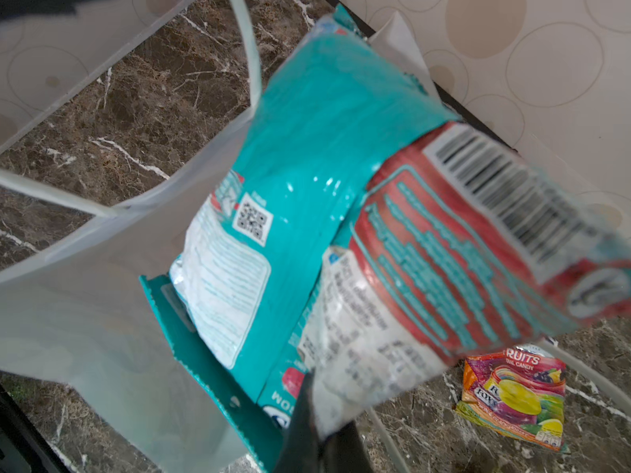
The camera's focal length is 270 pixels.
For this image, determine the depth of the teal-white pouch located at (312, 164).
0.069 metres

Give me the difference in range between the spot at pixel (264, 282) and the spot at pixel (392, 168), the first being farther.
0.028 metres

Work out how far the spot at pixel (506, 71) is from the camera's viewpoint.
0.380 metres

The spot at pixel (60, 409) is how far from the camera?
0.337 metres

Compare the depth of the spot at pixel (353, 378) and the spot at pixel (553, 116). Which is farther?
the spot at pixel (553, 116)

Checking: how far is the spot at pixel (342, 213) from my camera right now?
0.066 metres

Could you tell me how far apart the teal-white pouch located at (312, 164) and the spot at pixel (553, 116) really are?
0.490 metres

